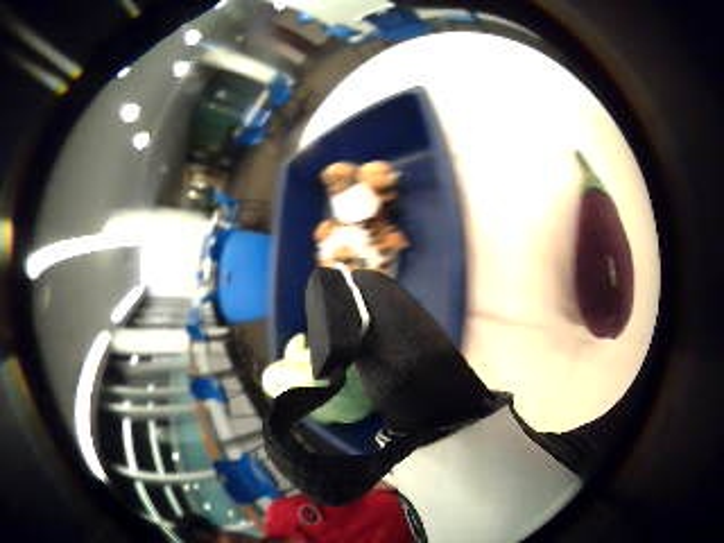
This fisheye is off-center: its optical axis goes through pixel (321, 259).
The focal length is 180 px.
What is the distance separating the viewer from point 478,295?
142 millimetres

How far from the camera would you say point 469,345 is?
14.1 centimetres
